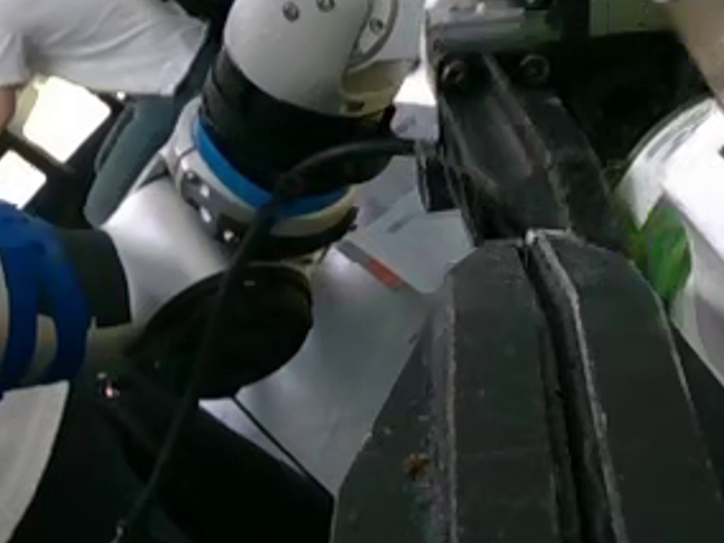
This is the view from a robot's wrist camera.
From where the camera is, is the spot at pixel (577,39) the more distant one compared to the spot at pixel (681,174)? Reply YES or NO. YES
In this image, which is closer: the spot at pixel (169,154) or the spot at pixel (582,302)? the spot at pixel (582,302)
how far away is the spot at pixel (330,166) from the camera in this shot roughly 0.312 m
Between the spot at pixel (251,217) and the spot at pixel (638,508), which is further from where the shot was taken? the spot at pixel (251,217)
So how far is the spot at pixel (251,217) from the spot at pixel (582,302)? roughly 0.263 m
